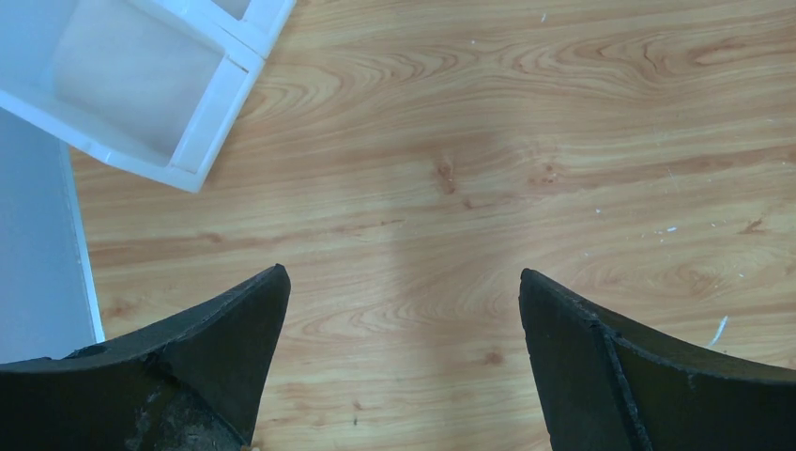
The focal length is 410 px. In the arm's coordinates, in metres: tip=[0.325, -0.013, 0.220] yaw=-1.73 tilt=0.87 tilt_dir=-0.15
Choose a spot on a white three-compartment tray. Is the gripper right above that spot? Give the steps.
White three-compartment tray: pixel (128, 72)
Going straight down, the gripper lands at: (403, 243)
Offset right in the picture ≈ -0.238 m
Offset up in the picture ≈ 0.143 m
Picture right, in the arm's axes = (cos(yaw), sin(yaw)) = (cos(-1.73), sin(-1.73)) = (-0.159, -0.987)
Picture up, in the arm's axes = (-sin(yaw), cos(yaw)) = (0.987, -0.159)
Move = offset right × picture right + offset up × picture up = -0.238 × (-0.159, -0.987) + 0.143 × (0.987, -0.159) = (0.179, 0.212) m
New position = tip + move = (0.325, -0.013) + (0.179, 0.212) = (0.504, 0.199) m
Length of the move = √(0.179² + 0.212²) = 0.277 m
Lined up (within 0.02 m)? 0.277 ≥ 0.02, so no
